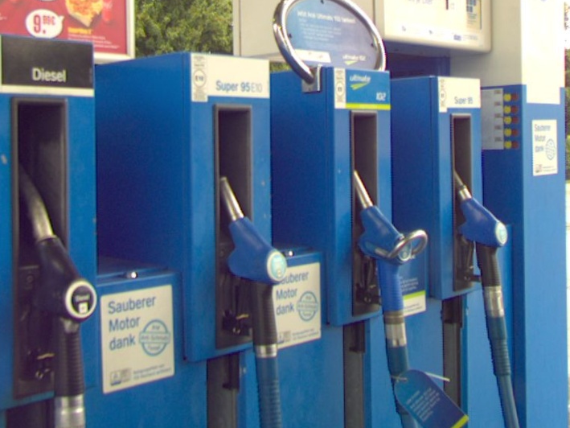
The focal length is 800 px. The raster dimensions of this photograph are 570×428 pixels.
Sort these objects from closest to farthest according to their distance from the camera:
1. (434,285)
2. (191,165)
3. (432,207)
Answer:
(191,165) → (434,285) → (432,207)

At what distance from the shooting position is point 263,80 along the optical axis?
1533mm

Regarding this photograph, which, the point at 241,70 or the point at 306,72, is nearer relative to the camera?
the point at 241,70

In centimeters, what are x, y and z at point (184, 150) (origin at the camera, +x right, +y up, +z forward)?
(-27, 16, 210)

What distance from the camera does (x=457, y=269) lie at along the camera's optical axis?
10.7m

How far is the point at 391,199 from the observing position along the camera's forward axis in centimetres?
2526

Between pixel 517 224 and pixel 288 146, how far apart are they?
15996 millimetres

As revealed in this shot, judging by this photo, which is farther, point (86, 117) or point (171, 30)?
point (171, 30)

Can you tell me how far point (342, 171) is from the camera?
2187 millimetres

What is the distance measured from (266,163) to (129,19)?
565mm

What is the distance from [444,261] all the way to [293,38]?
971 cm

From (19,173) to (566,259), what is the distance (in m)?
10.6

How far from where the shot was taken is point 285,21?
5.40ft

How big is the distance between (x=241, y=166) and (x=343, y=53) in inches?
14.9

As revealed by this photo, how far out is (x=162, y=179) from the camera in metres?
2.03

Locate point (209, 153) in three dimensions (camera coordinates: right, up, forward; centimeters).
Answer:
(-18, 14, 190)

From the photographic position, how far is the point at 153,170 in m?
2.10

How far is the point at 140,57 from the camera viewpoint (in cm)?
153

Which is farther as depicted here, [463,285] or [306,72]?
[463,285]

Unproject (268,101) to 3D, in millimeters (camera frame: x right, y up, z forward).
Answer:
(-35, 213, 1566)

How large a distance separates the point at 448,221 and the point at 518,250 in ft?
17.0

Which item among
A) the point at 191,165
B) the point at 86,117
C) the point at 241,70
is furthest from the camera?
the point at 191,165

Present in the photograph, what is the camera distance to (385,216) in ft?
59.5
